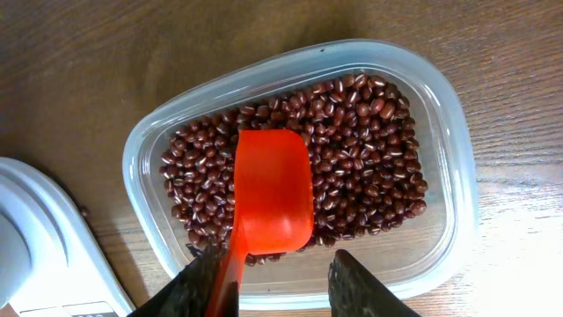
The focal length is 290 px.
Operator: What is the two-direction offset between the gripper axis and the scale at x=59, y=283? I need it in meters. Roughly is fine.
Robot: 0.21 m to the left / 0.15 m down.
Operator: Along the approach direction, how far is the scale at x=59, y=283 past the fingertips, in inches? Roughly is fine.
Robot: Around 5 in.
